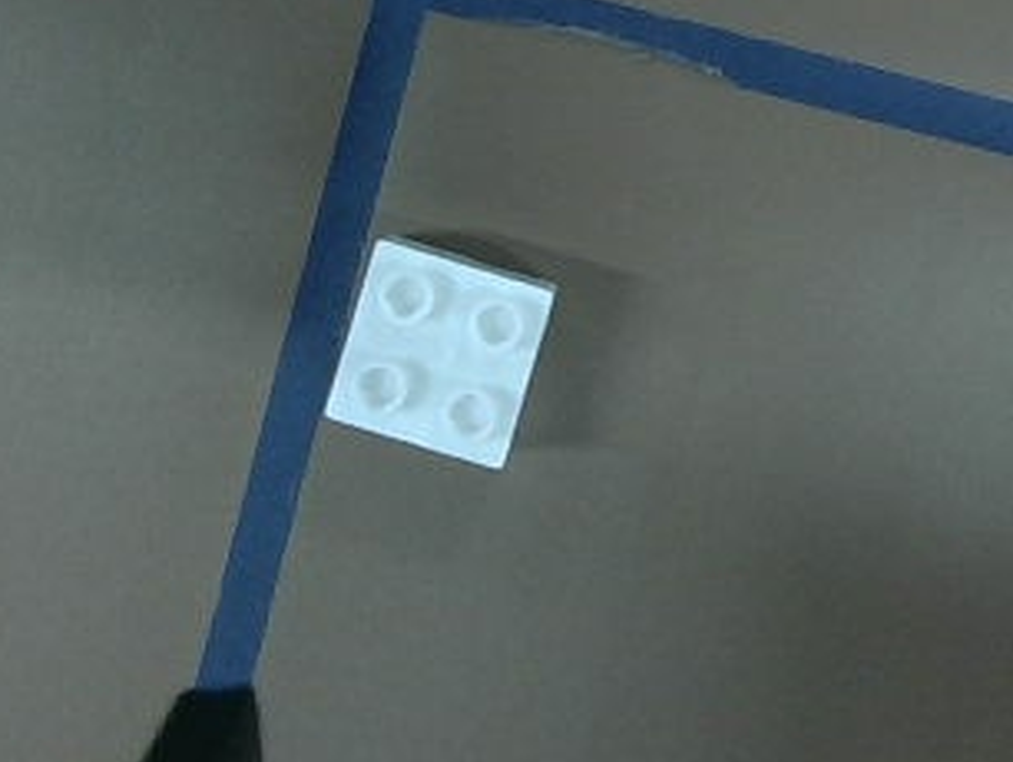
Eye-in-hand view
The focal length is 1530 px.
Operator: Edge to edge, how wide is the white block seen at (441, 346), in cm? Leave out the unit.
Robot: 3.0
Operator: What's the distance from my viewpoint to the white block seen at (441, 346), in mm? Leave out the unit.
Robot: 256
